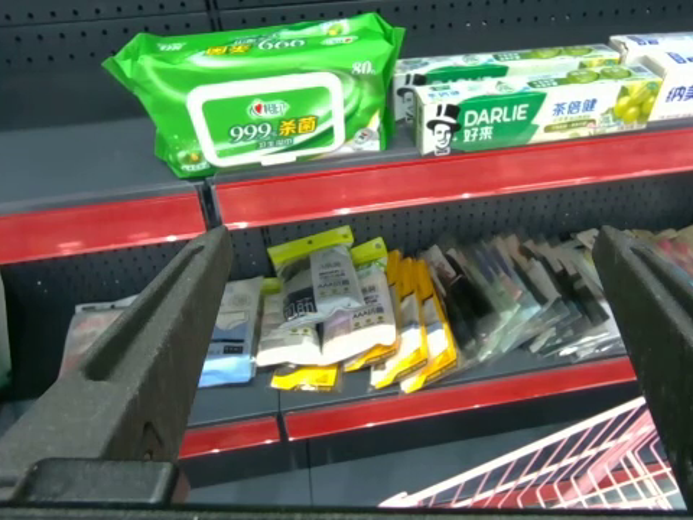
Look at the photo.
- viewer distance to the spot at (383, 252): 85.5 cm
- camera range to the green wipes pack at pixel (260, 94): 37.9 cm
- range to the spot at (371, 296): 76.8 cm
